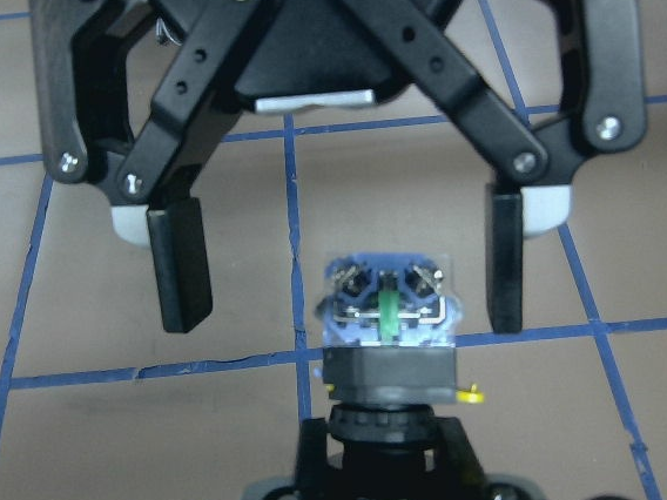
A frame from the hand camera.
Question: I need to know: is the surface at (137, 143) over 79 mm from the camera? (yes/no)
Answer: Yes.

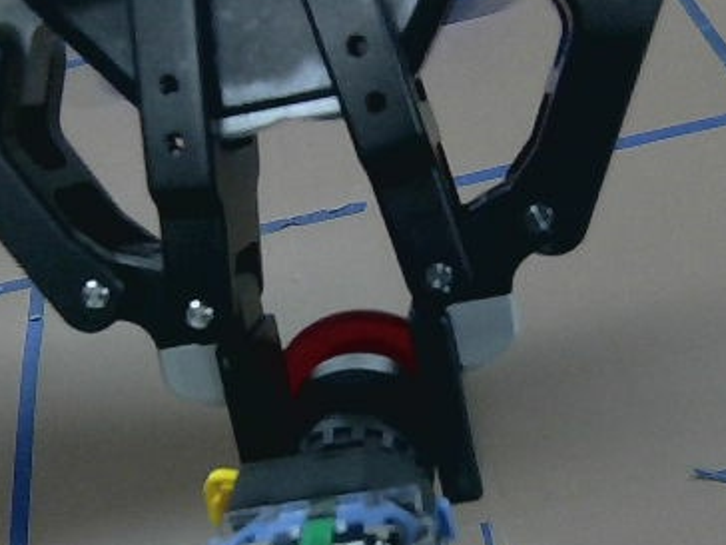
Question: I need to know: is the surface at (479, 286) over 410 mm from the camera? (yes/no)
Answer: No.

